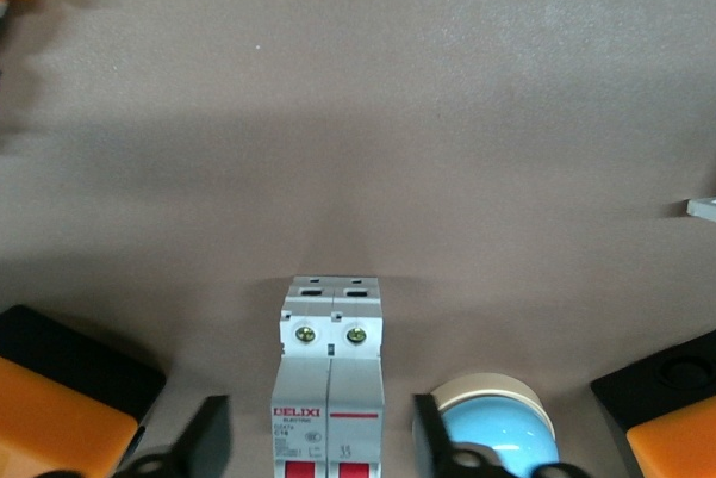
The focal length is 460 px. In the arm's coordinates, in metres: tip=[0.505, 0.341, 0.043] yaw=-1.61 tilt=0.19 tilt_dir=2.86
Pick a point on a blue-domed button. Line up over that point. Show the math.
Blue-domed button: pixel (491, 422)
Going straight down, the gripper lands at: (320, 414)
Offset right in the picture ≈ 0.067 m
Offset up in the picture ≈ -0.020 m
Picture right, in the arm's axes = (cos(yaw), sin(yaw)) = (cos(-1.61), sin(-1.61)) = (-0.039, -0.999)
Picture up, in the arm's axes = (-sin(yaw), cos(yaw)) = (0.999, -0.039)
Move = offset right × picture right + offset up × picture up = 0.067 × (-0.039, -0.999) + (-0.020) × (0.999, -0.039) = (-0.023, -0.066) m
Goal = tip + move = (0.505, 0.341) + (-0.023, -0.066) = (0.482, 0.275) m
Length of the move = √((-0.023)² + (-0.066)²) = 0.070 m
Already lined up (within 0.02 m)? 0.070 ≥ 0.02, so no
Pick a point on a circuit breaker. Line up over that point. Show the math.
Circuit breaker: pixel (328, 410)
Going straight down, the gripper lands at: (320, 414)
Offset right in the picture ≈ 0.004 m
Offset up in the picture ≈ 0.013 m
Picture right, in the arm's axes = (cos(yaw), sin(yaw)) = (cos(-1.61), sin(-1.61)) = (-0.039, -0.999)
Picture up, in the arm's axes = (-sin(yaw), cos(yaw)) = (0.999, -0.039)
Move = offset right × picture right + offset up × picture up = 0.004 × (-0.039, -0.999) + 0.013 × (0.999, -0.039) = (0.013, -0.005) m
Goal = tip + move = (0.505, 0.341) + (0.013, -0.005) = (0.518, 0.336) m
Length of the move = √(0.013² + (-0.005)²) = 0.014 m
Already lined up (within 0.02 m)? 0.014 < 0.02, so yes
